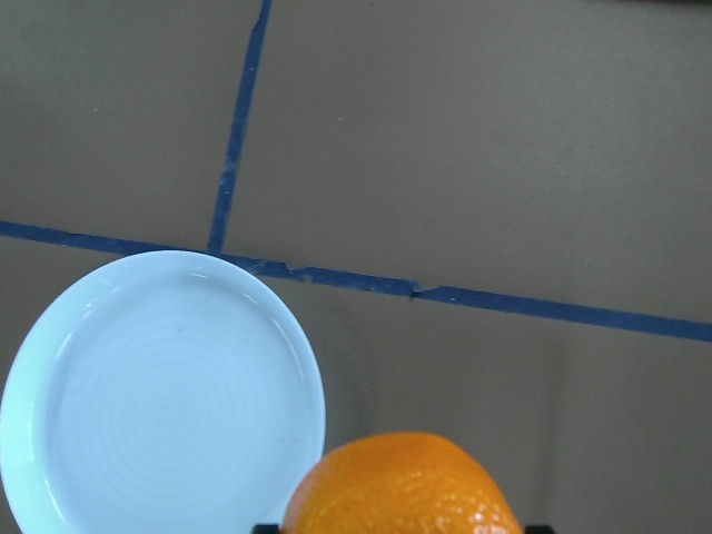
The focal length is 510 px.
In camera coordinates, the spot at pixel (196,455) has a depth of 30.9 centimetres.
Seen from the camera, the spot at pixel (624,294) lies at a depth of 29.5 centimetres.
The image puts the spot at pixel (590,263) at a depth of 30.1 centimetres.
The camera sees the spot at pixel (569,162) at a depth of 31.4 centimetres.
A straight line from the spot at pixel (569,162) to the spot at pixel (624,294) would be 8.5 centimetres long.
The Euclidean distance from the spot at pixel (196,455) to the spot at pixel (590,263) measures 26.1 centimetres.
The distance between the camera and the spot at pixel (673,160) comes out to 30.6 centimetres.
